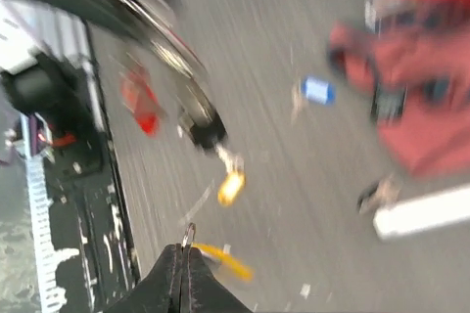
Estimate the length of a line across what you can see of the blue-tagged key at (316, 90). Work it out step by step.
Physical size: about 5.0 cm
Edges: (301, 85), (335, 96)
Size in the image = sqrt((335 - 301)^2 + (96 - 85)^2) = 36 px
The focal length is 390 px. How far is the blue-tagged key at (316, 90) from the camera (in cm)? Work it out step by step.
Distance = focal length * physical size / size in the image = 390 * 5.0 / 36 = 54.2 cm
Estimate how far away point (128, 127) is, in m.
0.574
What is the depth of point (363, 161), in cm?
49.6
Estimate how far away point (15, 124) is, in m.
0.608
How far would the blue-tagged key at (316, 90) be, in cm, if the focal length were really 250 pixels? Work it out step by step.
Distance = focal length * physical size / size in the image = 250 * 5.0 / 36 = 34.7 cm
